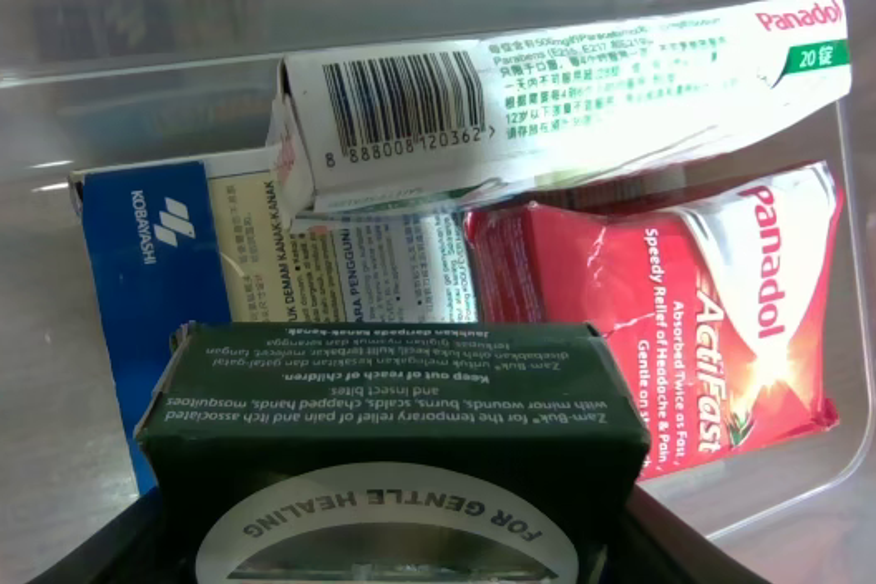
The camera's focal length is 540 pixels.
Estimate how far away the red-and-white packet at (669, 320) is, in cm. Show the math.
Physical size ≈ 6.0 cm
Edges: (654, 212), (690, 465)
Size in pixels = √((690 − 654)² + (465 − 212)²) = 256 px
Distance = focal length × physical size / size in pixels = 540 × 6.0 / 256 = 12.7 cm
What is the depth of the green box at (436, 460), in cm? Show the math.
Physical size ≈ 5.9 cm
Edges: (150, 460), (641, 460)
Size in pixels = 641 − 150 = 491 px
Distance = focal length × physical size / size in pixels = 540 × 5.9 / 491 = 6.5 cm
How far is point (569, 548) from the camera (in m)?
0.072
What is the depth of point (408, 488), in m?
0.067
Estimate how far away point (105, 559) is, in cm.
6.2
